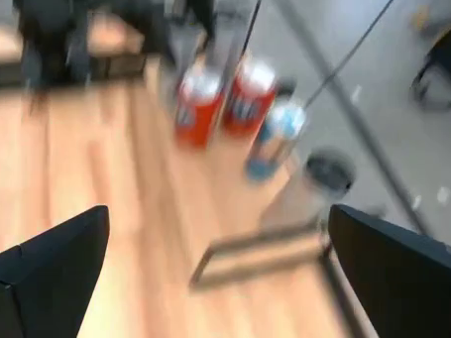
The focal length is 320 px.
Distance between the blue can near (x=286, y=119) and the red can near (x=253, y=90) please
A) 21 mm
B) 69 mm
C) 38 mm
B
Does the blue can near (x=286, y=119) measure less than 25 mm from side to side?
A) Yes
B) No
B
